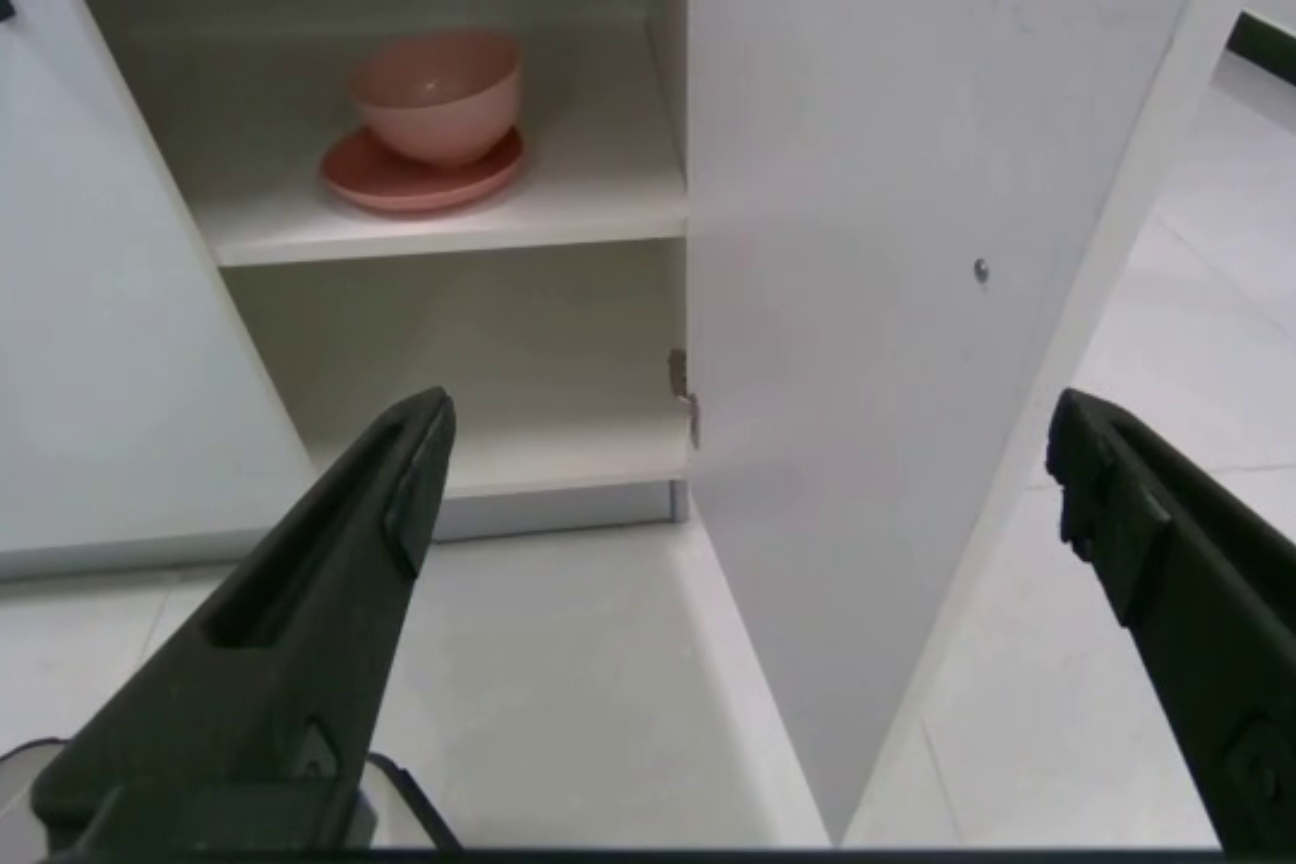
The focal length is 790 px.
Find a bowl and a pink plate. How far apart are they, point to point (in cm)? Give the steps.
Bowl: at (435, 85), depth ≈ 70.4 cm
Pink plate: at (373, 176), depth ≈ 66.5 cm
Difference across the image ≈ 10.3 cm
Depth difference = 70.4 − 66.5 = 3.9 cm
Distance = √(difference across the image² + depth difference²) = √(10.3² + 3.9²) = 11.0 cm
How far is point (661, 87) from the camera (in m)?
0.825
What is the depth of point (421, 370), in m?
0.928
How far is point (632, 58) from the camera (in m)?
0.905
